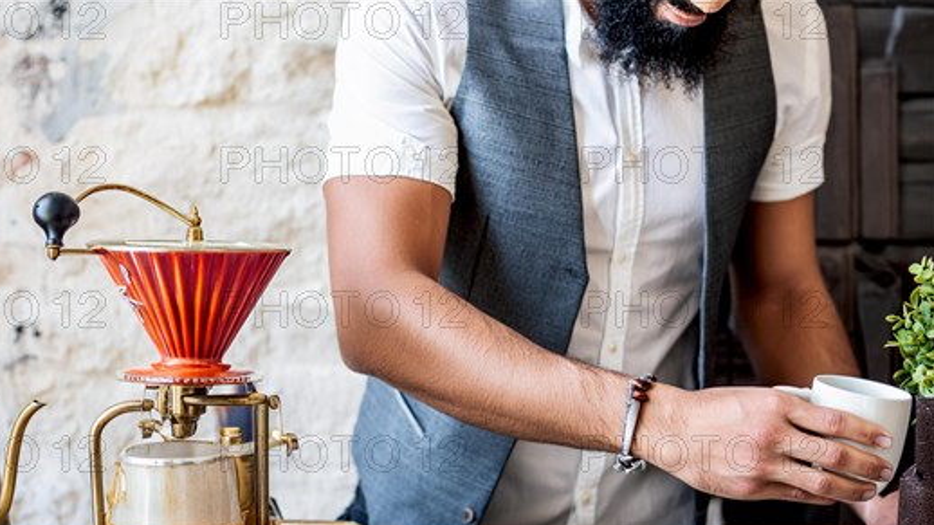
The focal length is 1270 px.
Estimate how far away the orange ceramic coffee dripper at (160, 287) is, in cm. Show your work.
Opposite edges: (46, 252), (291, 252)
Physical size ≈ 21.0 cm
Size in the image = 291 - 46 = 245 px
Distance from the camera = focal length * physical size / size in the image = 1270 * 21.0 / 245 = 108.9 cm
